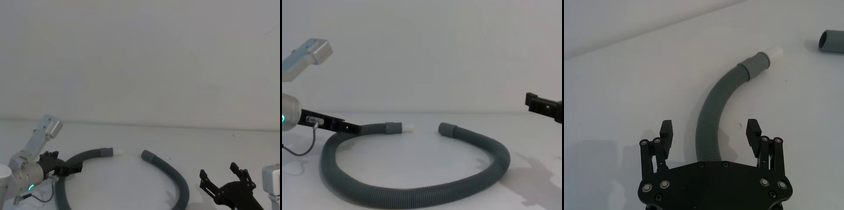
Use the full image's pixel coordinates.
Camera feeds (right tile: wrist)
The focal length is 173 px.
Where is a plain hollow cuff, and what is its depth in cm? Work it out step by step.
Position in the image: (831, 41)
Edge pixels: (830, 52), (832, 30)
Apparent size = sqrt((832 - 830)^2 + (52 - 30)^2) = 22 px
Physical size ≈ 2.9 cm
Depth = focal length * physical size / apparent size = 173 * 2.9 / 22 = 22.8 cm
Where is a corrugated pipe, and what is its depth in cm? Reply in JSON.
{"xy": [715, 113], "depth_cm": 17.4}
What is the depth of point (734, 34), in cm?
26.0
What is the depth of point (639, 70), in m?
0.230
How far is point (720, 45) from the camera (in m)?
0.250
